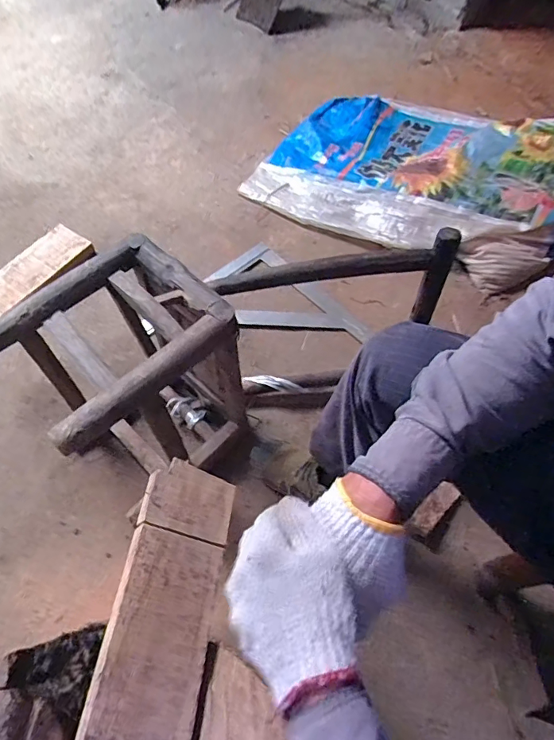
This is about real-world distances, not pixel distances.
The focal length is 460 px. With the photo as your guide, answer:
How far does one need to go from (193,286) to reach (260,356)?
0.41 meters

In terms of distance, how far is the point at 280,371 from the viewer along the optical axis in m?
1.07

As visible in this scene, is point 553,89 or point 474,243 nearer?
point 474,243

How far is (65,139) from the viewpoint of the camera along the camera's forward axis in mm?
1496

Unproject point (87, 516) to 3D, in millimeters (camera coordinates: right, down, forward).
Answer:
(-379, 292, 847)

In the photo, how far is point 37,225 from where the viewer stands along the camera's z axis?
128.0cm

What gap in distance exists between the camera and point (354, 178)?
1.28 m

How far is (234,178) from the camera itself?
4.439ft

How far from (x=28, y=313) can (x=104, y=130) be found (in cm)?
110.9

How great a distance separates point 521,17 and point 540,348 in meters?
1.72

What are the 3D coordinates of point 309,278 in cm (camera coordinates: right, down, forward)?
(4.6, -14.1, 75.0)

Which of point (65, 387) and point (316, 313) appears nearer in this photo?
point (65, 387)

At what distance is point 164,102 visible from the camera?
5.113 feet

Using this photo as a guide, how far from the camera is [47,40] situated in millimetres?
1795

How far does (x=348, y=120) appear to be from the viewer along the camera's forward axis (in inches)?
56.26

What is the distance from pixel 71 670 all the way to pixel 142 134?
1.50m

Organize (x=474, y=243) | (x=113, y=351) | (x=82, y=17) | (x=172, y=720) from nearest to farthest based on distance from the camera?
(x=172, y=720) → (x=113, y=351) → (x=474, y=243) → (x=82, y=17)

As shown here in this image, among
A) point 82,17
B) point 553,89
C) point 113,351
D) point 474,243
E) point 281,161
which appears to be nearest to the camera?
point 113,351

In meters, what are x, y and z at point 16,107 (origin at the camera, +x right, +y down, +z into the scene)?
(-0.914, -0.904, 1.578)

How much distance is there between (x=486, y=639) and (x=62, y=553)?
2.533 feet

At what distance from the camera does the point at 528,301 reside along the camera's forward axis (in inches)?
16.94

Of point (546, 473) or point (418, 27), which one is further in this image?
point (418, 27)

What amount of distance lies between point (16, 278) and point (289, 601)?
111.9 centimetres
